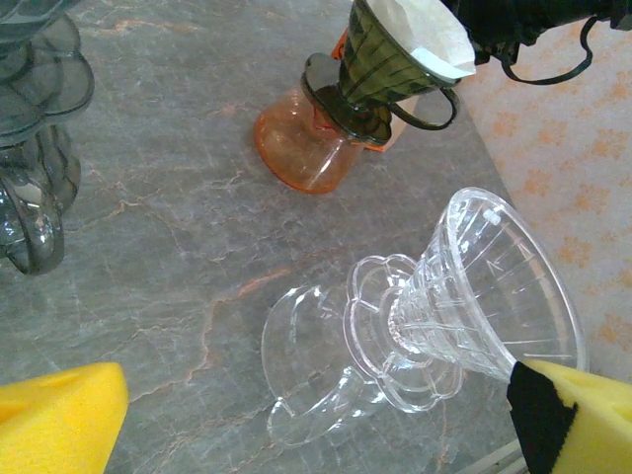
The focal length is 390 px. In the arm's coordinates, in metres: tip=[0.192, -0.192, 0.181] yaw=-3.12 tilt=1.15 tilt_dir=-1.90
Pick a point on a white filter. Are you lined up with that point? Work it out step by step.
White filter: pixel (422, 25)
Where the gripper would land, going straight down: (128, 443)
Offset right in the image ≈ 0.079 m
Offset up in the image ≈ 0.229 m
Image right, in the arm's axes = (cos(yaw), sin(yaw)) = (cos(-3.12), sin(-3.12)) = (-1.000, -0.022)
Image up, in the arm's axes = (-sin(yaw), cos(yaw)) = (0.022, -1.000)
Move = offset right × image right + offset up × image up = 0.079 × (-1.000, -0.022) + 0.229 × (0.022, -1.000) = (-0.074, -0.231) m
Goal = tip + move = (0.192, -0.192) + (-0.074, -0.231) = (0.118, -0.423) m
Distance to move = √((-0.074)² + (-0.231)²) = 0.243 m
Lined up (within 0.02 m)? 0.243 ≥ 0.02, so no
